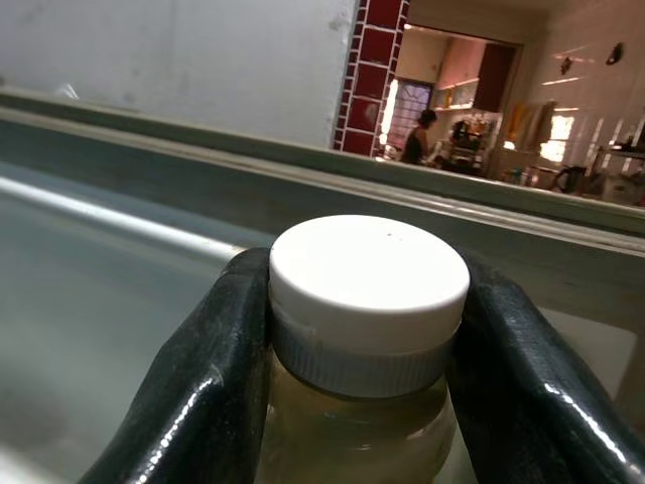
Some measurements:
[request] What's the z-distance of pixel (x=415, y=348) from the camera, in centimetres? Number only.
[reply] 6.7
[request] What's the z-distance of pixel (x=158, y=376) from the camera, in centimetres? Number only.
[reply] 5.9
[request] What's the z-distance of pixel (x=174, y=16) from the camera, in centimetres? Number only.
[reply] 62.4
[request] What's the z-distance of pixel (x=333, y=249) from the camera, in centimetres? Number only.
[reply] 8.0
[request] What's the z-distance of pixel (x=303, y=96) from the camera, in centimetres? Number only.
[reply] 63.5
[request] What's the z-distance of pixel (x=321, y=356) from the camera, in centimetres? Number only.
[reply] 6.8
